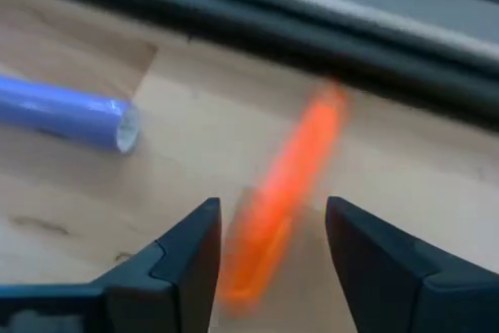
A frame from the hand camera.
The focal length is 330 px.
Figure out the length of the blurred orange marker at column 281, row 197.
9.6cm

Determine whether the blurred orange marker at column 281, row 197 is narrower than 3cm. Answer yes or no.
yes

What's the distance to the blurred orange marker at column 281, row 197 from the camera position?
12.1cm

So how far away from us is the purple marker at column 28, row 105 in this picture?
11.4cm

